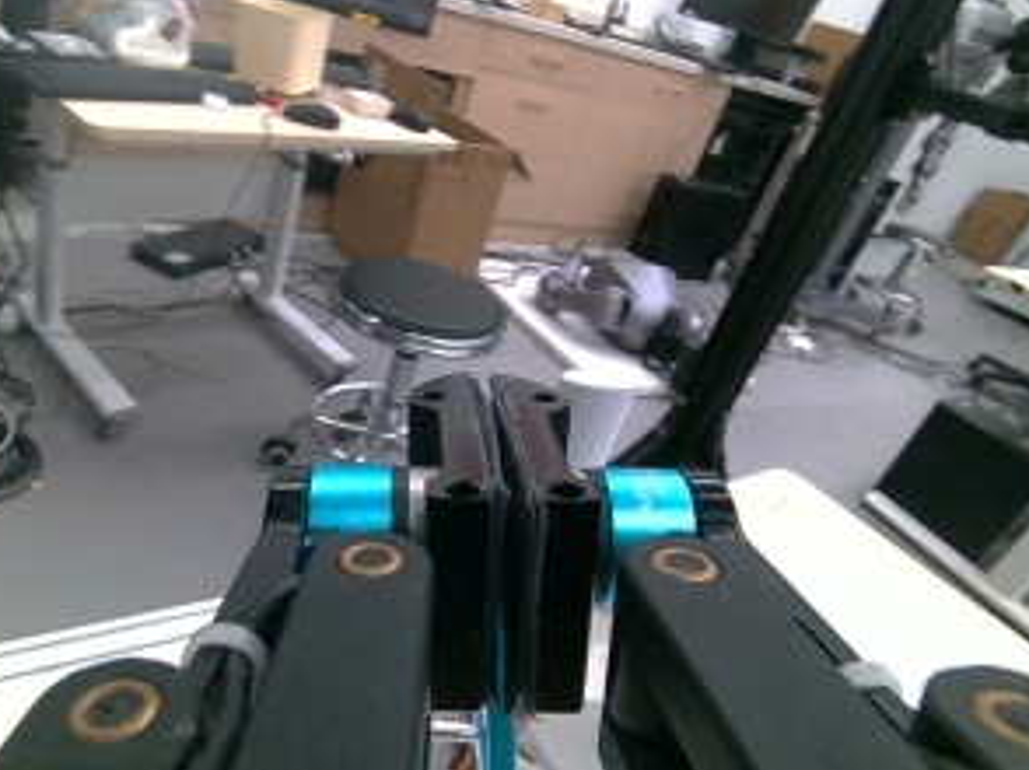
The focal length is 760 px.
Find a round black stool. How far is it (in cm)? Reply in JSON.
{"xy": [428, 309], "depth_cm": 132.1}
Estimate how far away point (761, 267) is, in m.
1.340
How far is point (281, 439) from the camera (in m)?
1.574
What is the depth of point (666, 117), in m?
3.098
